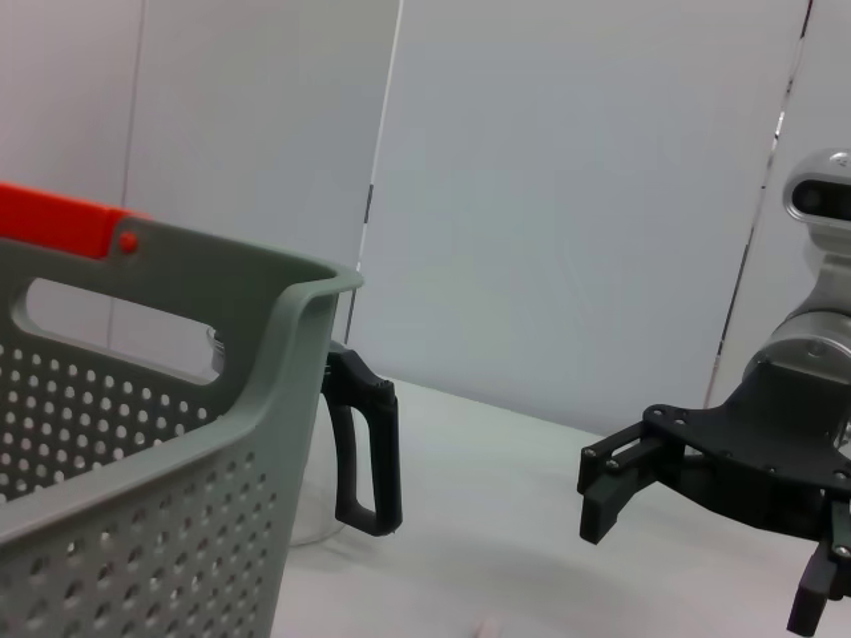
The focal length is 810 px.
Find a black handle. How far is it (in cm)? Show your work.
Position in the image: (350, 386)
Endpoints: (354, 351), (374, 535)
Size in the image = √((374 − 354)² + (535 − 351)²) = 185 px
True size ≈ 10.7 cm
Distance from the camera = focal length × true size / size in the image = 810 × 10.7 / 185 = 46.8 cm
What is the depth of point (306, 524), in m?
0.508
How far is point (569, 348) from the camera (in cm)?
81.9
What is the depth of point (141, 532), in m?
0.199
